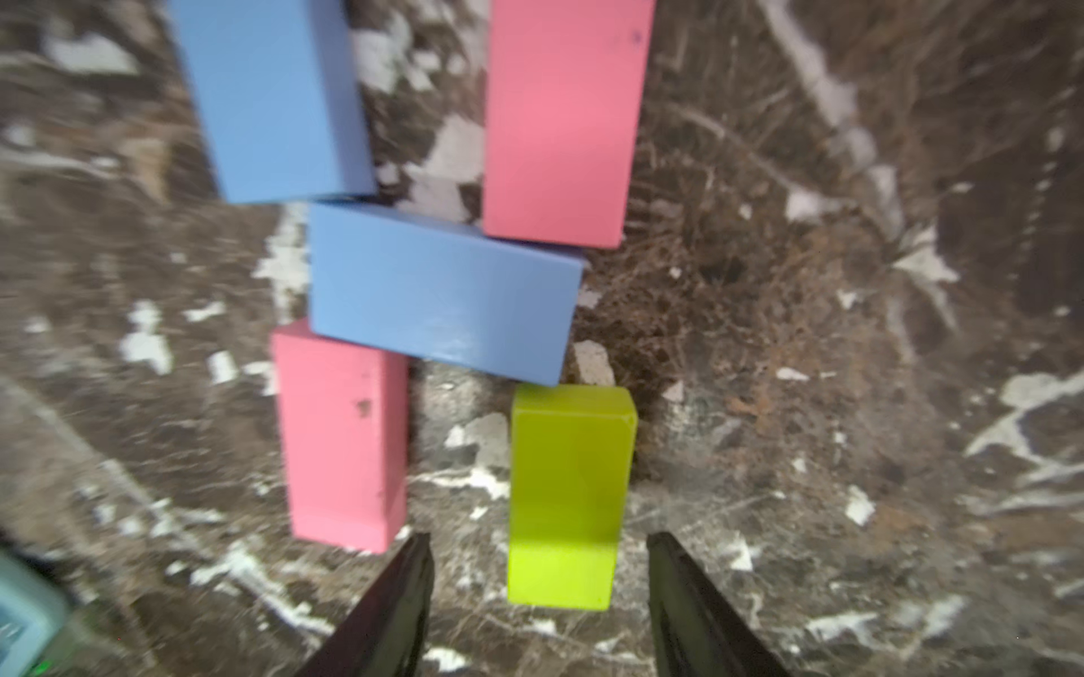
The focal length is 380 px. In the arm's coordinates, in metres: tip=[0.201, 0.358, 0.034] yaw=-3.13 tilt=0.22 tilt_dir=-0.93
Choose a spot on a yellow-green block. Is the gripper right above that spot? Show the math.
Yellow-green block: at (567, 497)
Where the gripper would land: (543, 534)
Gap right in the picture ≈ 0.005 m
Gap up in the picture ≈ 0.011 m
Picture right, in the arm's axes = (cos(yaw), sin(yaw)) = (cos(-3.13), sin(-3.13)) = (-1.000, -0.012)
Picture up, in the arm's axes = (-sin(yaw), cos(yaw)) = (0.012, -1.000)
Move = gap right * picture right + gap up * picture up = 0.005 * (-1.000, -0.012) + 0.011 * (0.012, -1.000) = (-0.005, -0.011) m
Target = tip + move = (0.201, 0.358) + (-0.005, -0.011) = (0.196, 0.347) m
Distance to move = sqrt((-0.005)^2 + (-0.011)^2) = 0.012 m
Lined up (within 0.02 m)? 0.012 < 0.02, so yes
